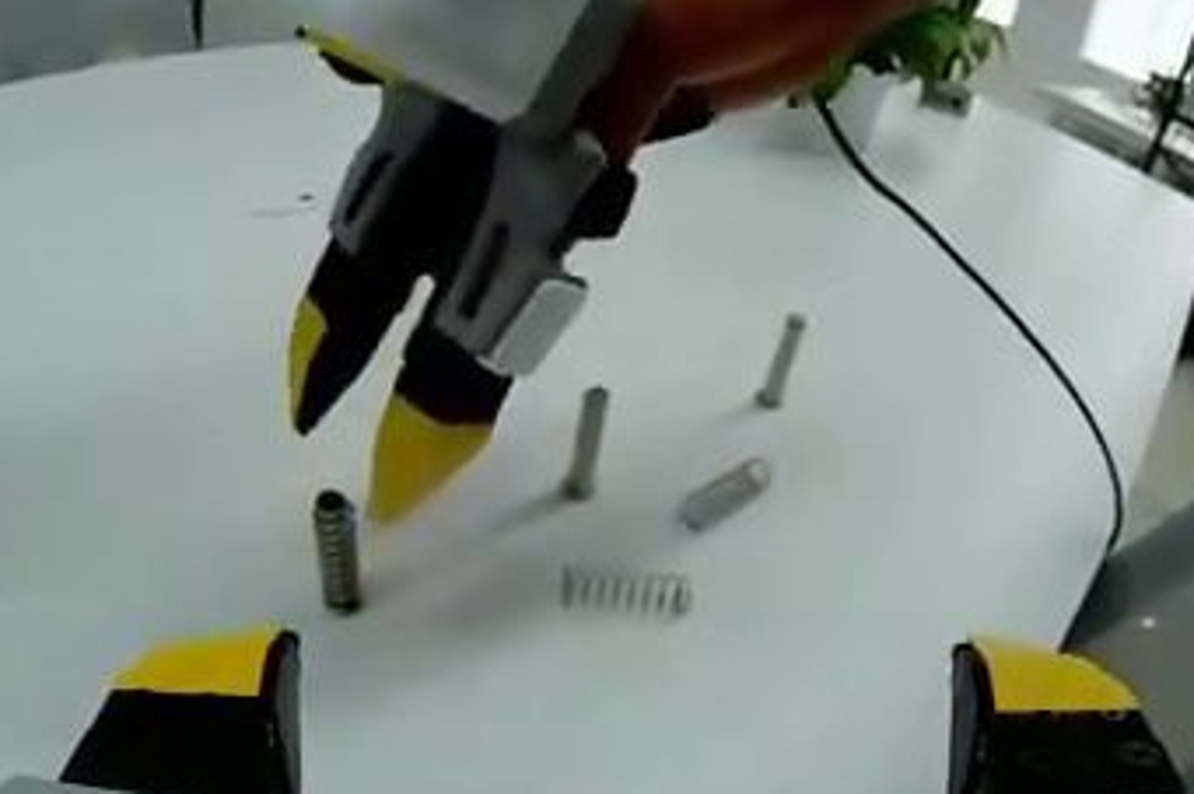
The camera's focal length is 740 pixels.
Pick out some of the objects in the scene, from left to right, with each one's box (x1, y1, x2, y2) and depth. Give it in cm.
1. metal spring: [312, 490, 361, 612], 23.1 cm
2. metal spring: [560, 567, 693, 619], 29.2 cm
3. metal spring: [676, 458, 774, 532], 34.9 cm

